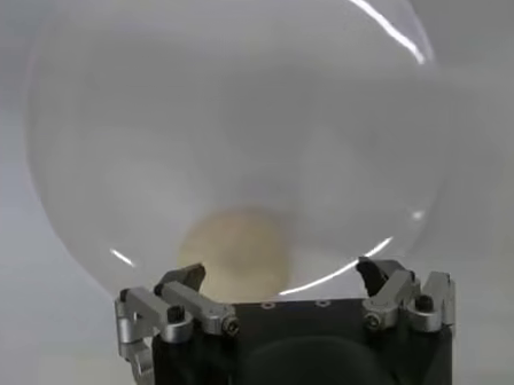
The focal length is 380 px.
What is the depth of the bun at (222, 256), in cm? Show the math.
True span ≈ 8.8 cm
Opposite edges: (178, 256), (289, 256)
Span in the image = 289 - 178 = 111 px
Distance from the camera = focal length × true span / span in the image = 380 × 8.8 / 111 = 30.1 cm
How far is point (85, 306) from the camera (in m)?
0.293
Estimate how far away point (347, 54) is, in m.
0.307
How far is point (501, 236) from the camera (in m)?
0.328
